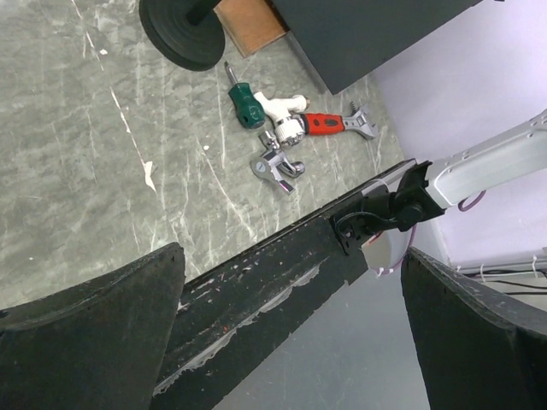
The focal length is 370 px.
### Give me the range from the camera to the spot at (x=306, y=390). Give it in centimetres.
47.4 centimetres

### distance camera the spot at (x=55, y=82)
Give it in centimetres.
35.9 centimetres

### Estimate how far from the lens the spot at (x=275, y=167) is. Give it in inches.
19.2 inches

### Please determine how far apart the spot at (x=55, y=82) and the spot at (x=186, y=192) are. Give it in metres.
0.158 metres

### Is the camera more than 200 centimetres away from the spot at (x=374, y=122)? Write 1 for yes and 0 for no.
0

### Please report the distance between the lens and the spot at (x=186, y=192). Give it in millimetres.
425 millimetres

